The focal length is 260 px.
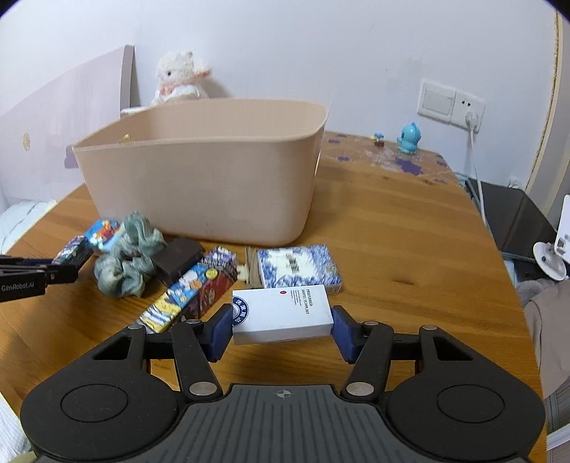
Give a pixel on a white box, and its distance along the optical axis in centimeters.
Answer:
(281,313), 13.3 centimeters

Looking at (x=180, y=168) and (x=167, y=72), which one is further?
(x=167, y=72)

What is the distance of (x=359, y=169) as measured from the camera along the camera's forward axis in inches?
16.95

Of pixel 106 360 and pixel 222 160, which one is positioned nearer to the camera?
pixel 106 360

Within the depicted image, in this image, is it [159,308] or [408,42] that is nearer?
[159,308]

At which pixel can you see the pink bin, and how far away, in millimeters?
(200, 170), 208 millimeters

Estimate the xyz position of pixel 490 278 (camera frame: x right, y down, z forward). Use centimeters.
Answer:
(24.1, 3.1, 24.0)

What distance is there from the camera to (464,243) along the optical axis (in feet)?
0.941

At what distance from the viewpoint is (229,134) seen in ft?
1.233

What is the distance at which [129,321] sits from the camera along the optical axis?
20.1cm

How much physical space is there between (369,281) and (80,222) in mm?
402

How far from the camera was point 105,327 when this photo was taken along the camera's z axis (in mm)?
193

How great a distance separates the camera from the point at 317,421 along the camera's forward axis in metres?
0.047

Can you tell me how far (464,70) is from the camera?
40.0 centimetres

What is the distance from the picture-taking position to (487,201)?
1.478ft

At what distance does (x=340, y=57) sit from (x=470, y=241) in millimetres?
482

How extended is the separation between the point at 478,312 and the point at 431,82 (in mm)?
530

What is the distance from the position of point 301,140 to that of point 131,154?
5.98 inches

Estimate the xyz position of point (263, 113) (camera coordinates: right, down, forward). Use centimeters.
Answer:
(-2.8, -20.0, 34.9)
